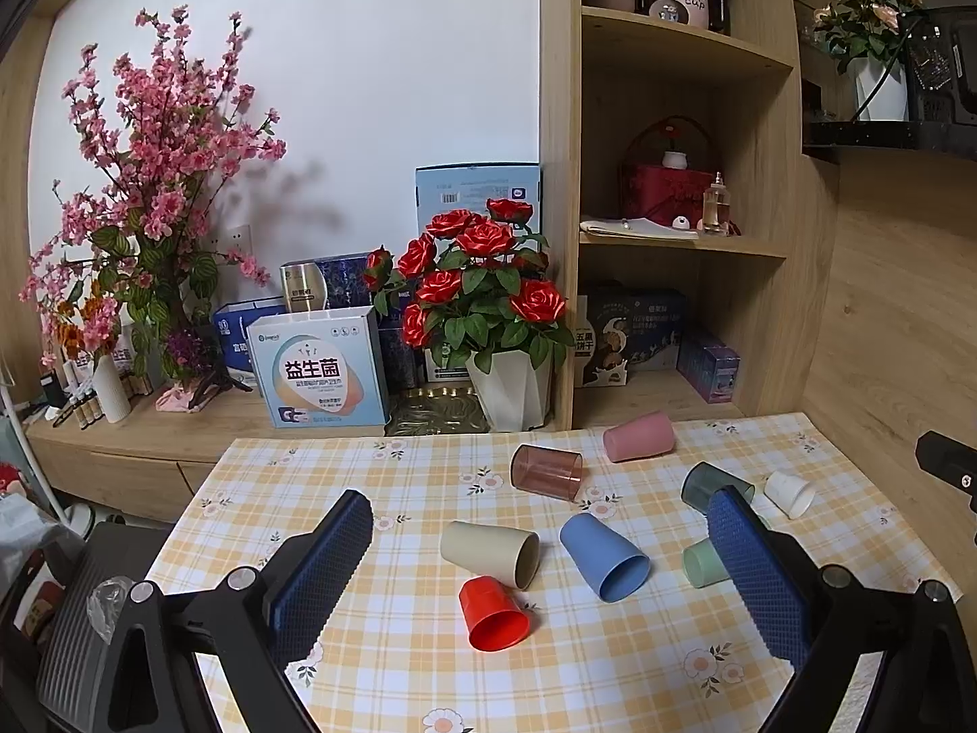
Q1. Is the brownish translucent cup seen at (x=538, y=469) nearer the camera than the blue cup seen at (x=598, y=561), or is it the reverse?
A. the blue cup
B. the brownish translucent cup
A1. A

